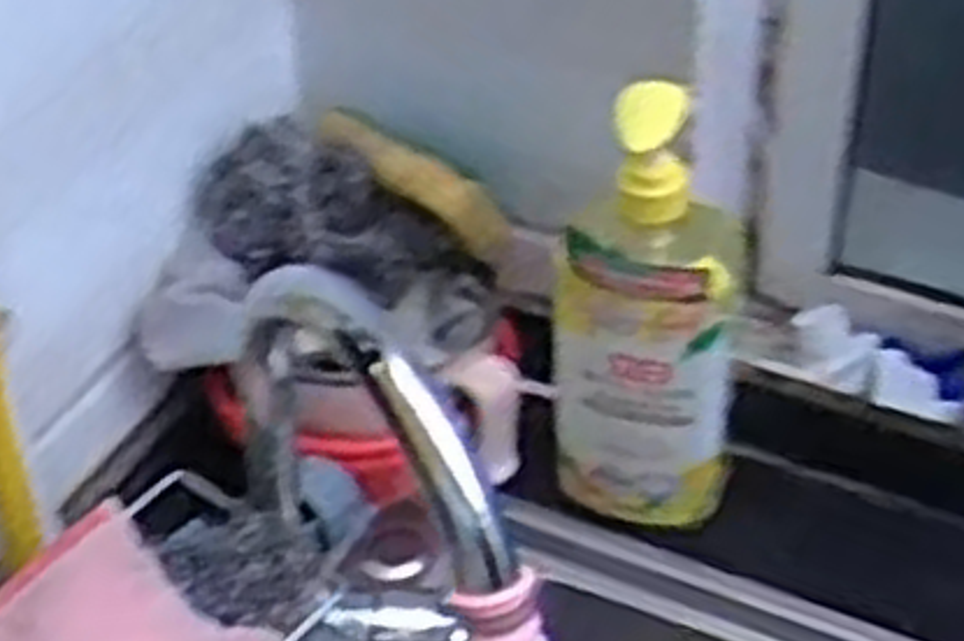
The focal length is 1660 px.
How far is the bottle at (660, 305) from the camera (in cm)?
88.6
